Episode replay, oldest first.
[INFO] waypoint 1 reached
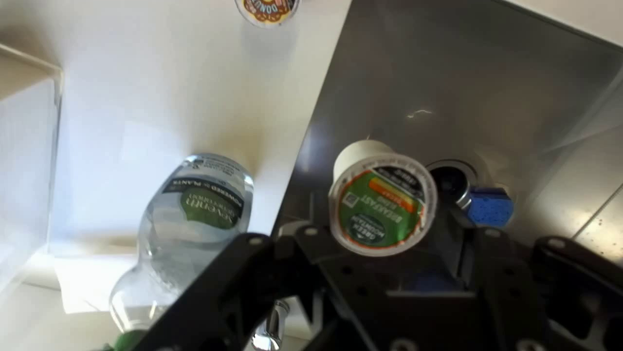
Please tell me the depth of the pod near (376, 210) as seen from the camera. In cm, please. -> 15.9 cm
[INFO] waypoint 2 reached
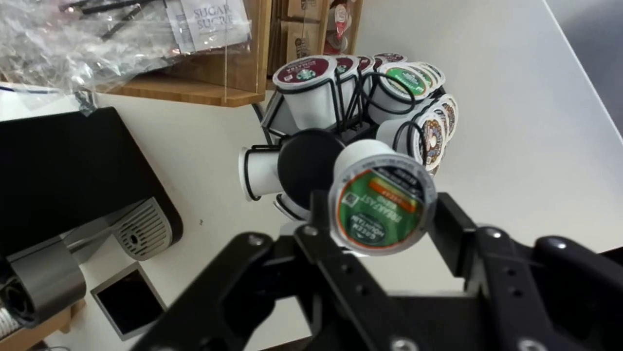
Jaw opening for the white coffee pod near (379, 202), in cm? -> 4.8 cm
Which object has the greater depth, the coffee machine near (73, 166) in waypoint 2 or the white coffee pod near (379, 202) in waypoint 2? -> The coffee machine
